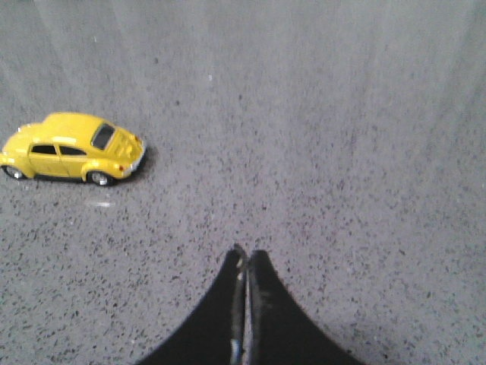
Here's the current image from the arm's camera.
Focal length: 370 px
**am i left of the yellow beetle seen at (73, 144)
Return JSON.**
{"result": false}

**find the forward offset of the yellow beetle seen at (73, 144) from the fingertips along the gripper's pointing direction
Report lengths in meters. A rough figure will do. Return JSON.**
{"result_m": 0.15}

